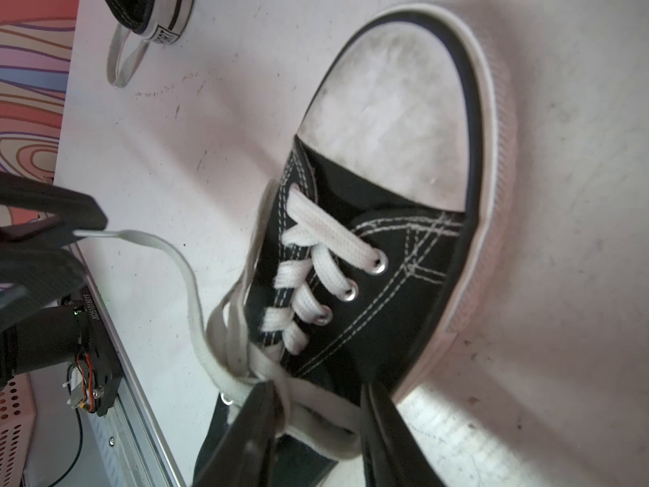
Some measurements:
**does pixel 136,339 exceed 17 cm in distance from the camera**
yes

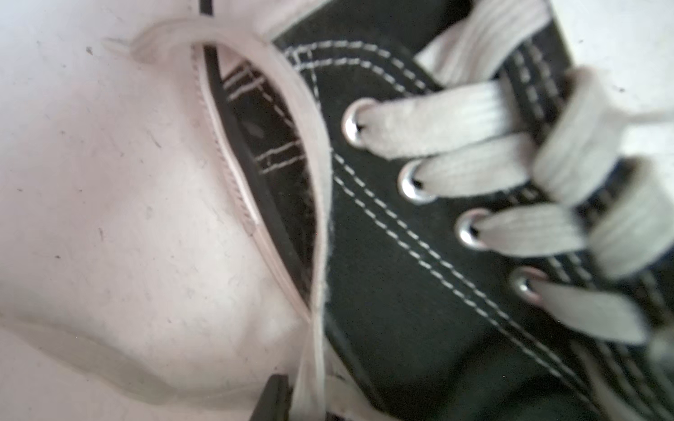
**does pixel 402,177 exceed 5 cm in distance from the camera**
yes

